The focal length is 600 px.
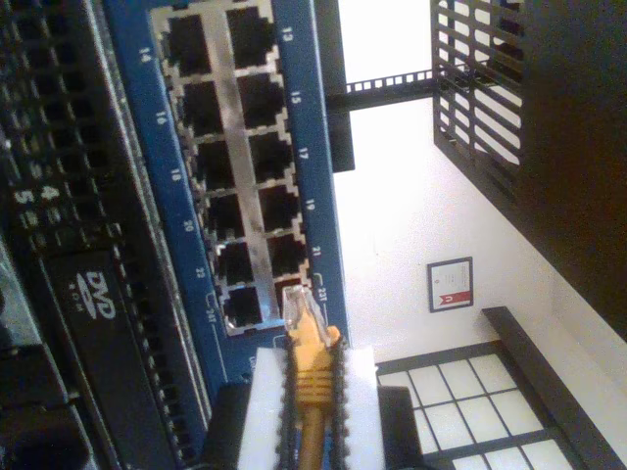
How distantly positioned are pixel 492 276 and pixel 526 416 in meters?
1.010

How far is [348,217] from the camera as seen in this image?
3.947 m

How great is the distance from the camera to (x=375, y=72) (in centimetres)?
290.0

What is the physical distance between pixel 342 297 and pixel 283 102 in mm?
57

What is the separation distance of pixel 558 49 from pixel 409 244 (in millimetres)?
3817

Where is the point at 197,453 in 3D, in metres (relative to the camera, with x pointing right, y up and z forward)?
(-0.035, -0.063, 0.172)

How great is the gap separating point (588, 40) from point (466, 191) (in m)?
3.750

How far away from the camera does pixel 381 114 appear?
361.2 centimetres

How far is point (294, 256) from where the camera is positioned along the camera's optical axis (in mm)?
160

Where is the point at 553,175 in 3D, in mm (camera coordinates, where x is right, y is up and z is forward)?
(139, 34, 359)

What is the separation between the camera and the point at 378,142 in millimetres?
3704

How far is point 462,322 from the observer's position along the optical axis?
4592 millimetres

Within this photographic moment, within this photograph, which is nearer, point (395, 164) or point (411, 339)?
point (395, 164)

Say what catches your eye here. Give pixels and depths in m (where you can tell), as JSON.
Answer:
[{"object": "port block", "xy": [226, 167], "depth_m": 0.145}, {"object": "cable", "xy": [311, 392]}]

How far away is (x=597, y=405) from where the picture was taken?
3.796m

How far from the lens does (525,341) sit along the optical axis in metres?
4.410

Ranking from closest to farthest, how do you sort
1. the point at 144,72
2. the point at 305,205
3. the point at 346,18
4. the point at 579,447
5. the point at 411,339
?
1. the point at 144,72
2. the point at 305,205
3. the point at 346,18
4. the point at 579,447
5. the point at 411,339

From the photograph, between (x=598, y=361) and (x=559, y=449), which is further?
(x=598, y=361)
